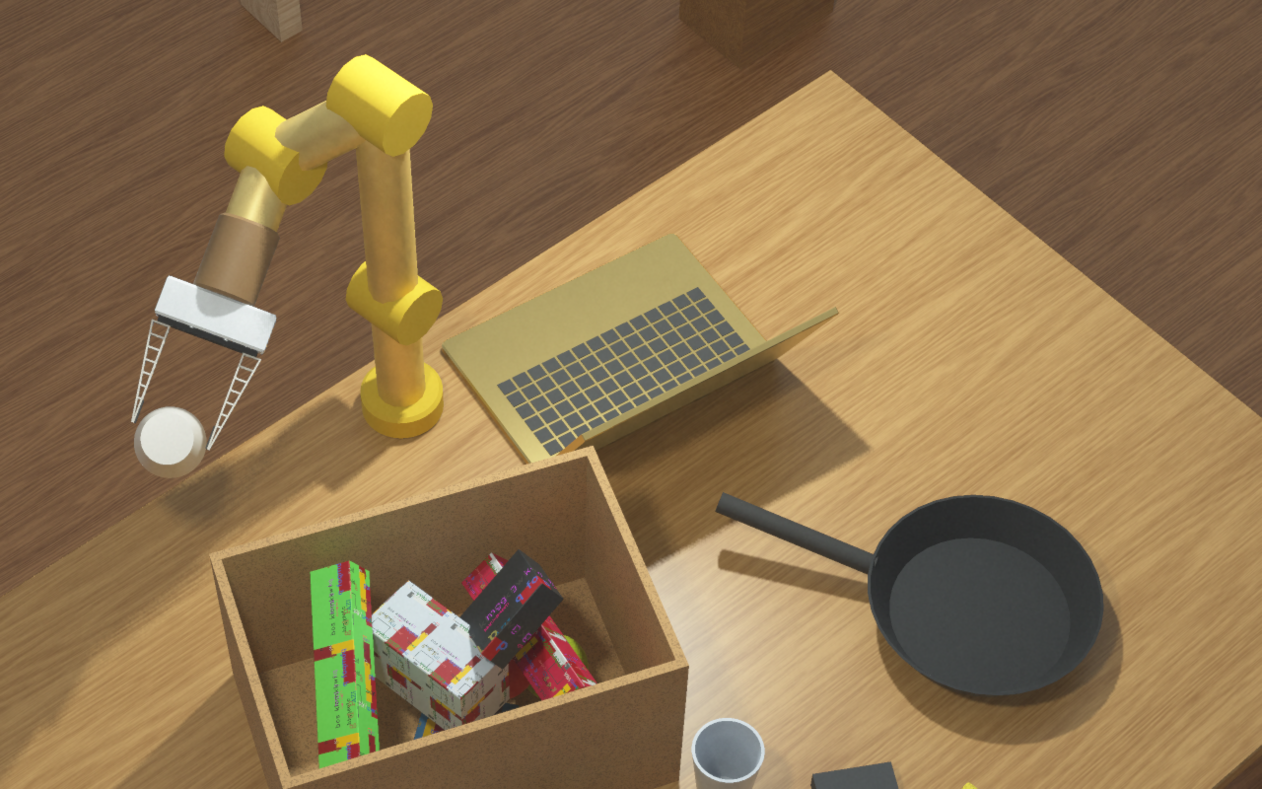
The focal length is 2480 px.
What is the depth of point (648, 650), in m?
2.360
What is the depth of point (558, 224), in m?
3.857
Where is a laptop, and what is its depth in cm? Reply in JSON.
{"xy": [612, 351], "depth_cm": 273.0}
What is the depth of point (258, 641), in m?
2.440
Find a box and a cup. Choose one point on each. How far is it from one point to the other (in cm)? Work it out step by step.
Box: at (511, 609), depth ≈ 229.1 cm
Cup: at (170, 442), depth ≈ 229.8 cm
Gap in the image plane ≈ 35.2 cm
Depth gap = 229.8 − 229.1 = 0.7 cm
Total distance = √(gap in the image plane² + depth gap²) = √(35.2² + 0.7²) = 35.2 cm
